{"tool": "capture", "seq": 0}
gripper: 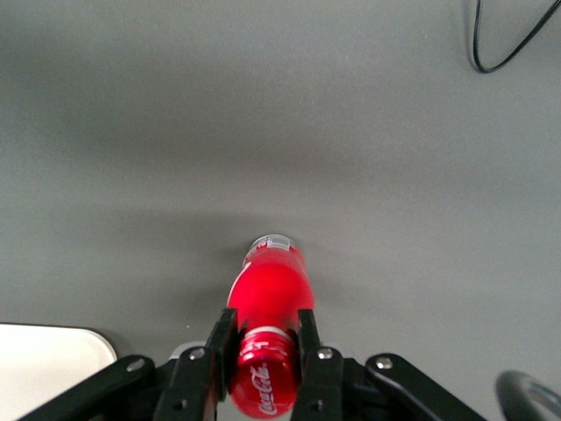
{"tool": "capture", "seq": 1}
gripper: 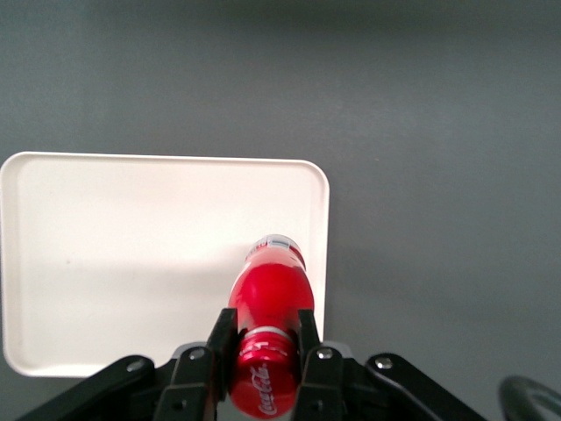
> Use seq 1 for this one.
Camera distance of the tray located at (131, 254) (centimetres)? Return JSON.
{"answer_cm": 40.0}
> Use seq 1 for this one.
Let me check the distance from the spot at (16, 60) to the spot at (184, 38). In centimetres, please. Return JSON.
{"answer_cm": 19.2}
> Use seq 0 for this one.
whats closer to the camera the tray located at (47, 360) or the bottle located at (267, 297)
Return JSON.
{"answer": "bottle"}
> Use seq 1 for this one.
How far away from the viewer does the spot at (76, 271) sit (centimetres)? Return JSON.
{"answer_cm": 39.9}
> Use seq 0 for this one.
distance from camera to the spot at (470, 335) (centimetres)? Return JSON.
{"answer_cm": 32.8}
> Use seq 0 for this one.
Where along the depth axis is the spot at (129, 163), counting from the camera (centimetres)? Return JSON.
{"answer_cm": 29.1}
